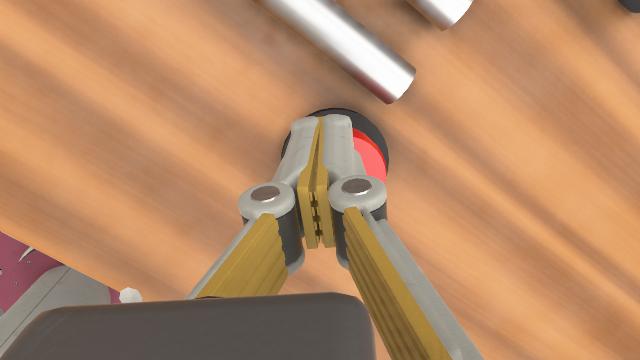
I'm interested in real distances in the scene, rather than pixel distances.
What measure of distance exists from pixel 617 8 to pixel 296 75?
0.667ft

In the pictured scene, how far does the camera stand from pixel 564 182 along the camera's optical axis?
299 millimetres

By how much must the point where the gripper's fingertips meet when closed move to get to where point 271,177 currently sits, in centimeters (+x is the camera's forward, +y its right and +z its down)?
(10.2, -3.2, 0.7)

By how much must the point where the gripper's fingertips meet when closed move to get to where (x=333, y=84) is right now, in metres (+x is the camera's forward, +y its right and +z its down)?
(0.088, 0.007, -0.049)

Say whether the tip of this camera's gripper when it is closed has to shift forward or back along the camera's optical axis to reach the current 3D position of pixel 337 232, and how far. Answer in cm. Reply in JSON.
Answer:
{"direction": "back", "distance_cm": 4.5}

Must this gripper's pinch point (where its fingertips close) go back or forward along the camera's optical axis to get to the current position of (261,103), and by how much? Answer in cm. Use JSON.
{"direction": "forward", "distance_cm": 8.7}

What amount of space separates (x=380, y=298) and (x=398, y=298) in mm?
11

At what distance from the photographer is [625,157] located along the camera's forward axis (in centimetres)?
29.9

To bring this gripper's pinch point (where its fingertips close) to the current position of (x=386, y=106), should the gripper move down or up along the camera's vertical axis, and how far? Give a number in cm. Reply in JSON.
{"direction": "up", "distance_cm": 3.7}

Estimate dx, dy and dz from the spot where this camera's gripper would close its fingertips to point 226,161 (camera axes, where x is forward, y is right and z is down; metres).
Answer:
(0.095, -0.059, -0.003)

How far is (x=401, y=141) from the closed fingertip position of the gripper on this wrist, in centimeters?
11.7

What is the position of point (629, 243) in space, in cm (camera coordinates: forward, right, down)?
(32.1, 23.1, 4.7)

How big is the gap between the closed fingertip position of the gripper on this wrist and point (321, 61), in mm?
104

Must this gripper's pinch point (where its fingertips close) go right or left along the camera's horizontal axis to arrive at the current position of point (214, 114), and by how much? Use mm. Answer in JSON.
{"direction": "left", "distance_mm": 64}

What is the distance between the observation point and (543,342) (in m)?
0.340

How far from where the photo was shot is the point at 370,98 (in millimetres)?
266

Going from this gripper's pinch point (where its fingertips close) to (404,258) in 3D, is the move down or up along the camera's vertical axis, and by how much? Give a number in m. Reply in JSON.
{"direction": "down", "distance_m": 0.028}

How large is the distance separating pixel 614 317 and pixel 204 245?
321 mm

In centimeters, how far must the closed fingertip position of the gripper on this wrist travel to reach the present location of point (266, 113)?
10.0

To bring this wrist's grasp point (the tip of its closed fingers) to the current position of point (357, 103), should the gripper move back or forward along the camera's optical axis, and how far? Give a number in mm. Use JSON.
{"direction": "forward", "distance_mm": 93}
